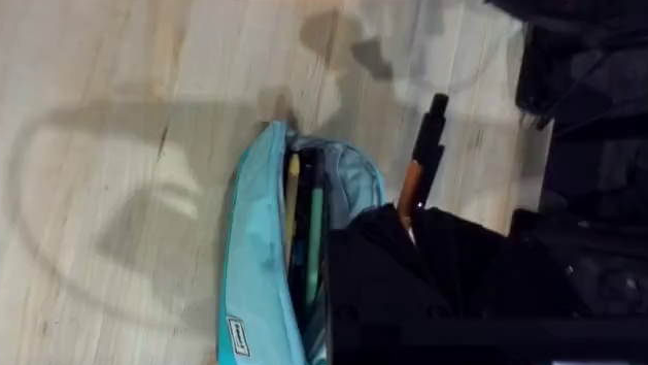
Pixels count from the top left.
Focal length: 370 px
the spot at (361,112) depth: 39.4 cm
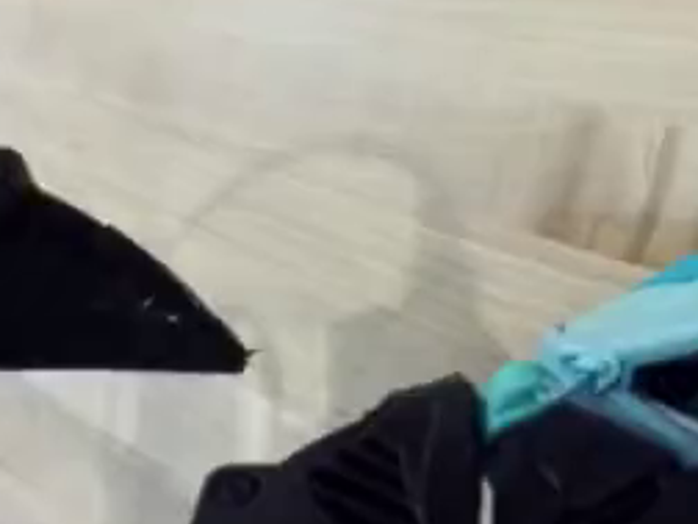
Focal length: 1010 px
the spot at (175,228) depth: 46.0 cm
